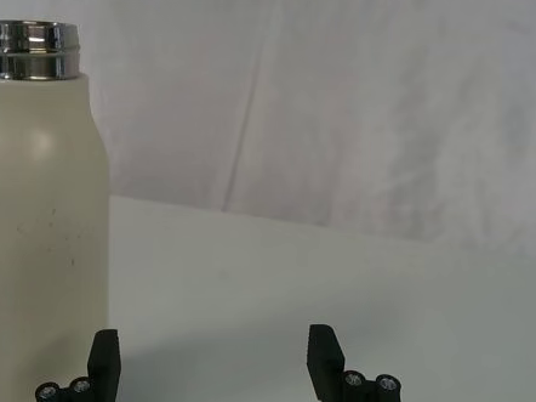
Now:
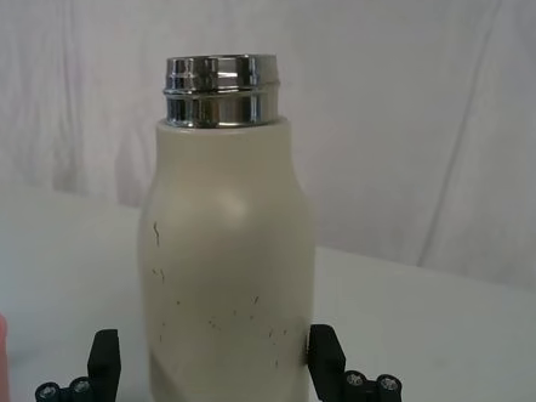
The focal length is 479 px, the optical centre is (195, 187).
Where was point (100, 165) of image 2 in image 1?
out of view
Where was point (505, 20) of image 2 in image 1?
[277, 10]
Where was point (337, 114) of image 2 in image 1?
[154, 83]
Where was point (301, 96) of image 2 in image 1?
[122, 66]
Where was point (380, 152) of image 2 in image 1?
[189, 116]
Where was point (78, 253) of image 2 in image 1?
out of view
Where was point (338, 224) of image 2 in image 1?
[158, 179]
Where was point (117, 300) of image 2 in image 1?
out of view
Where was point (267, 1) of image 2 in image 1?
out of view
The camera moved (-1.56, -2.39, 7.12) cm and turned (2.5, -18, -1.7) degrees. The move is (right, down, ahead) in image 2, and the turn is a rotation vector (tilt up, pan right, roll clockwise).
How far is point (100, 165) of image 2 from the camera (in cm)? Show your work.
Same point in image 1: out of view, so can't triangulate
Estimated depth ≈ 74.1 cm
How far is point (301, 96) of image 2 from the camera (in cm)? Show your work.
Same point in image 1: (122, 66)
Lens distortion: small
Corrected for the turn = (122, 66) rotated by (-2.5, 18, 1.7) degrees = (277, 88)
Shift in x = 277 - 301 = -24 px
Pixels from centre = 277 - 195 = 82 px
Depth = (focal length × move right - pixels from centre × move ahead) / shift = (479 × (-1.56) - 82 × 7.12) / (-24) = (-747.24 - 583.84) / (-24) = -1331.08 / (-24) = 55.5 cm
